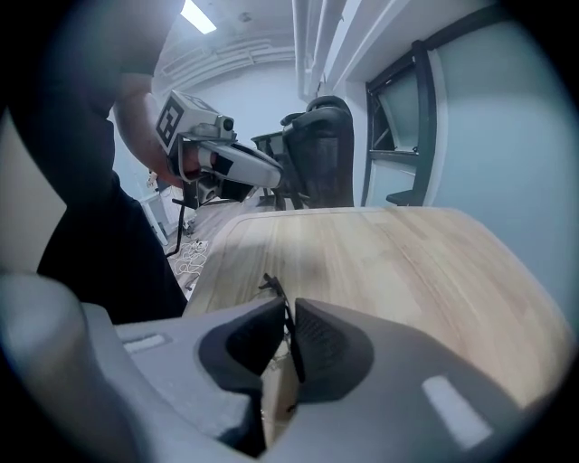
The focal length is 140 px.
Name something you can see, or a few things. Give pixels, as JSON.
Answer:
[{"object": "glasses", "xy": [272, 288]}]

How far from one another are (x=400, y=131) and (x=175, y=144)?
6.568ft

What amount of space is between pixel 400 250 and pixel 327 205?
0.399 meters

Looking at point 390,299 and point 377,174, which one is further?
point 377,174

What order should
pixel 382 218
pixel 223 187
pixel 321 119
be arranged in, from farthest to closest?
1. pixel 321 119
2. pixel 382 218
3. pixel 223 187

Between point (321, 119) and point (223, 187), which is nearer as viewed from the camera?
point (223, 187)

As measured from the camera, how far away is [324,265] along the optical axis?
18.6cm

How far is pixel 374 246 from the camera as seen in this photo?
20.8 centimetres

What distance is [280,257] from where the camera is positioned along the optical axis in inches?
8.30

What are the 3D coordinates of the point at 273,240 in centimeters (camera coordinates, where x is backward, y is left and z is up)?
(-25.4, 3.1, -1.9)

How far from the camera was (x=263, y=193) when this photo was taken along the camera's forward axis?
2.938m

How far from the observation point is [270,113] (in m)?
2.086

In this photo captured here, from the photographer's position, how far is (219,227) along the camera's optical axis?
6.820 ft

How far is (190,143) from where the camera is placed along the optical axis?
119mm

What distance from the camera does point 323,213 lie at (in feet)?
1.102

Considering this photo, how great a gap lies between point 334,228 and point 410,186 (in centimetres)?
128.5

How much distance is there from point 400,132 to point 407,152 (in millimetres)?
527

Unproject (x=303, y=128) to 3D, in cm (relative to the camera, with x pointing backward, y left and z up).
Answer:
(-42.8, -4.8, 36.7)
